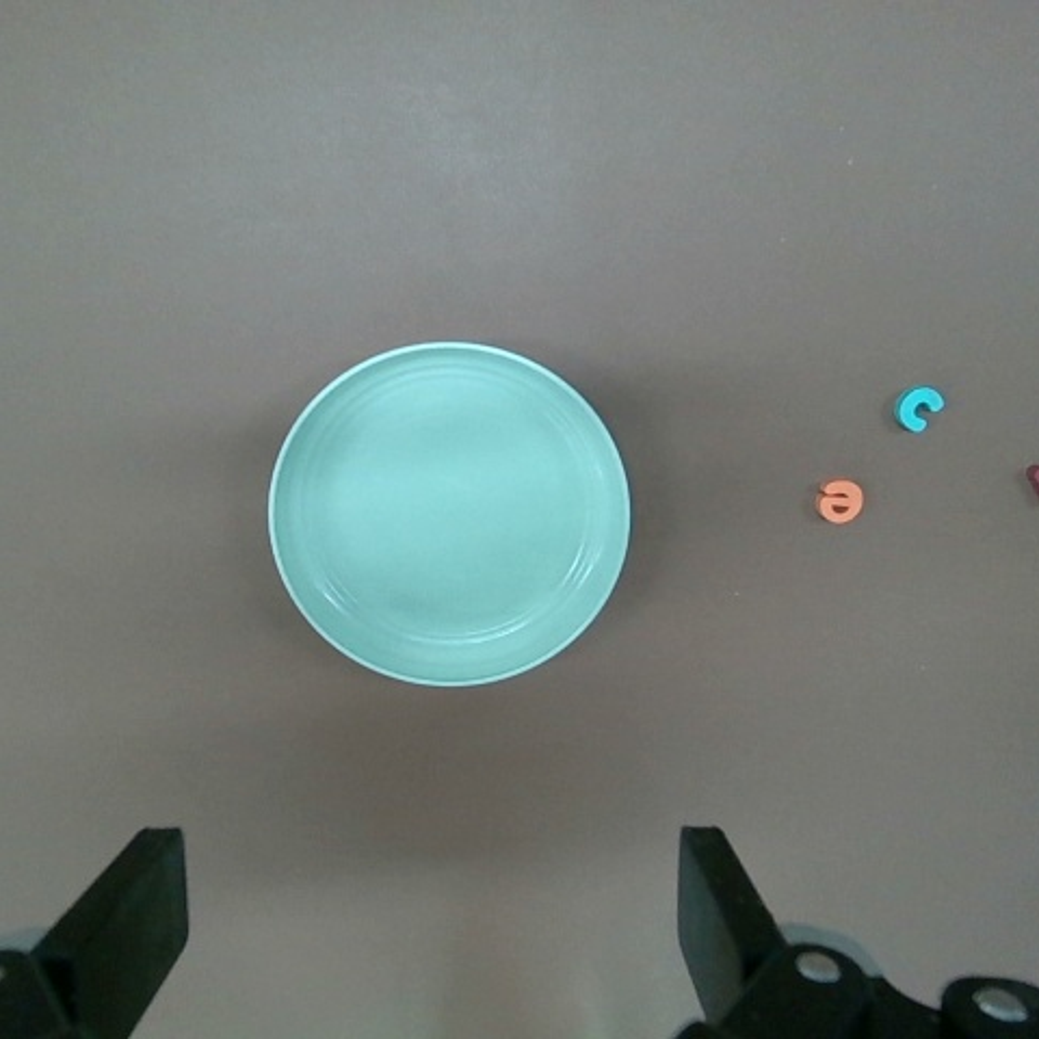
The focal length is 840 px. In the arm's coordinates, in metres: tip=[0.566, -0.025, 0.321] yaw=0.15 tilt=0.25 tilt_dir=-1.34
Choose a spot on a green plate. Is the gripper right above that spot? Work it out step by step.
Green plate: at (449, 492)
Going straight down, the gripper lands at: (455, 449)
Offset right in the picture ~ -0.004 m
Offset up in the picture ~ -0.025 m
Picture right, in the arm's axes = (cos(yaw), sin(yaw)) = (cos(0.15), sin(0.15)) = (0.989, 0.149)
Picture up, in the arm's axes = (-sin(yaw), cos(yaw)) = (-0.149, 0.989)
Move = offset right * picture right + offset up * picture up = -0.004 * (0.989, 0.149) + (-0.025) * (-0.149, 0.989) = (0.000, -0.025) m
New position = tip + move = (0.566, -0.025) + (0.000, -0.025) = (0.566, -0.050) m
Length of the move = sqrt(0.000**2 + (-0.025)**2) = 0.025 m
Lined up (within 0.02 m)? 0.025 >= 0.02, so no
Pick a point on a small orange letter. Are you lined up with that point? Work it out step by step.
Small orange letter: at (843, 498)
Going straight down, the gripper lands at: (455, 449)
Offset right in the picture ~ 0.224 m
Offset up in the picture ~ -0.035 m
Picture right, in the arm's axes = (cos(yaw), sin(yaw)) = (cos(0.15), sin(0.15)) = (0.989, 0.149)
Picture up, in the arm's axes = (-sin(yaw), cos(yaw)) = (-0.149, 0.989)
Move = offset right * picture right + offset up * picture up = 0.224 * (0.989, 0.149) + (-0.035) * (-0.149, 0.989) = (0.227, -0.001) m
New position = tip + move = (0.566, -0.025) + (0.227, -0.001) = (0.793, -0.026) m
Length of the move = sqrt(0.227**2 + (-0.001)**2) = 0.227 m
Lined up (within 0.02 m)? 0.227 >= 0.02, so no
